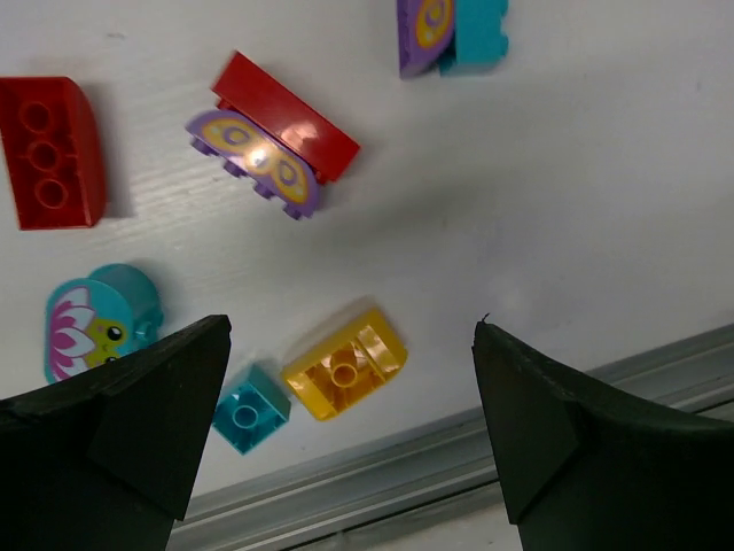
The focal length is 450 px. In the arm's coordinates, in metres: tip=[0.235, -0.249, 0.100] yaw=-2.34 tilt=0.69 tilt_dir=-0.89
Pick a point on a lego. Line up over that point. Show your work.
Lego: at (52, 148)
Where the gripper would land: (339, 277)
Gap right in the image ≈ -0.124 m
Gap up in the image ≈ 0.062 m
Image right, in the arm's axes = (cos(yaw), sin(yaw)) = (cos(-2.34), sin(-2.34)) = (-0.696, -0.718)
Image up, in the arm's axes = (-sin(yaw), cos(yaw)) = (0.718, -0.696)
Move = gap right * image right + gap up * image up = -0.124 * (-0.696, -0.718) + 0.062 * (0.718, -0.696) = (0.131, 0.046) m
New position = tip + move = (0.235, -0.249) + (0.131, 0.046) = (0.366, -0.203) m
Length of the move = sqrt(0.131^2 + 0.046^2) = 0.139 m
Already lined up (within 0.02 m)? 0.139 >= 0.02, so no
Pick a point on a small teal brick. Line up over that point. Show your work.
Small teal brick: at (254, 408)
Where the gripper would land: (339, 277)
Gap right in the image ≈ -0.043 m
Gap up in the image ≈ -0.063 m
Image right, in the arm's axes = (cos(yaw), sin(yaw)) = (cos(-2.34), sin(-2.34)) = (-0.696, -0.718)
Image up, in the arm's axes = (-sin(yaw), cos(yaw)) = (0.718, -0.696)
Move = gap right * image right + gap up * image up = -0.043 * (-0.696, -0.718) + (-0.063) * (0.718, -0.696) = (-0.015, 0.075) m
New position = tip + move = (0.235, -0.249) + (-0.015, 0.075) = (0.220, -0.174) m
Length of the move = sqrt((-0.015)^2 + 0.075^2) = 0.076 m
Already lined up (within 0.02 m)? 0.076 >= 0.02, so no
